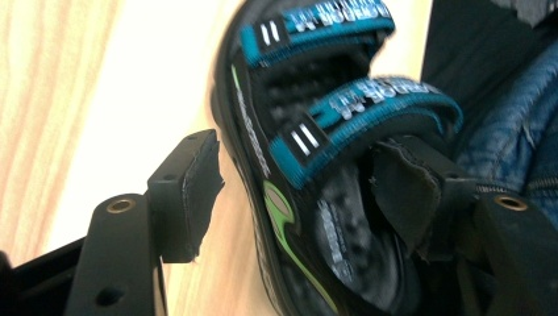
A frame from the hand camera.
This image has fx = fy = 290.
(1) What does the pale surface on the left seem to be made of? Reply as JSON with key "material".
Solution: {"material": "wood"}
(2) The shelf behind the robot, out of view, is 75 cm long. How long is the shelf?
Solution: 75 cm
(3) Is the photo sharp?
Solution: No, the photo is somewhat blurry.
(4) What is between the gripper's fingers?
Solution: A black sandal with blue straps
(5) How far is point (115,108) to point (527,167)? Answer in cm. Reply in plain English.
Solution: Measured point to point, point (115,108) and point (527,167) are 28.4 cm apart.
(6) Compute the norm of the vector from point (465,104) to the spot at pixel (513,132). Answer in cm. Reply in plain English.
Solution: In the real scene, point (465,104) and the spot at pixel (513,132) are separated by 4.7 cm, point to point.
